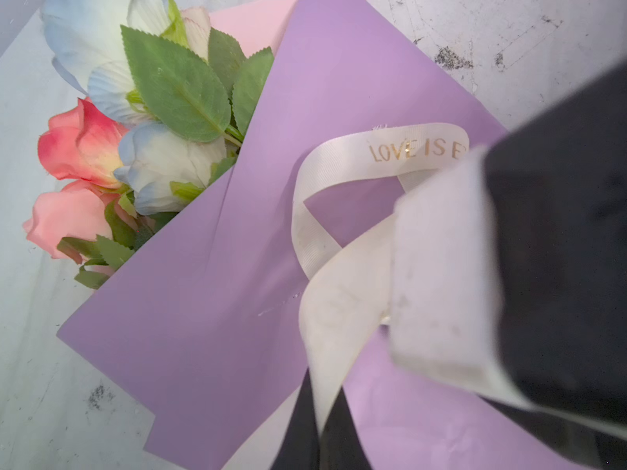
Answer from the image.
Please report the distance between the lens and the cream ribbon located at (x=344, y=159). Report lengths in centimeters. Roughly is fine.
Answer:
15 cm
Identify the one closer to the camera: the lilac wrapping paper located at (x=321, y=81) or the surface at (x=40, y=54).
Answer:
The lilac wrapping paper located at (x=321, y=81)
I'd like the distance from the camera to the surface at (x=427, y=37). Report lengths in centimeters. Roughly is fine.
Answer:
20 cm
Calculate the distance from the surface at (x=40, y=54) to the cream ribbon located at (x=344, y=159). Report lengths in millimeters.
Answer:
344 mm
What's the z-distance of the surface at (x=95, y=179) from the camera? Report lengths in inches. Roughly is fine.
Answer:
7 in
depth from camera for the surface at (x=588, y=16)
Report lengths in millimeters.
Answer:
174 mm
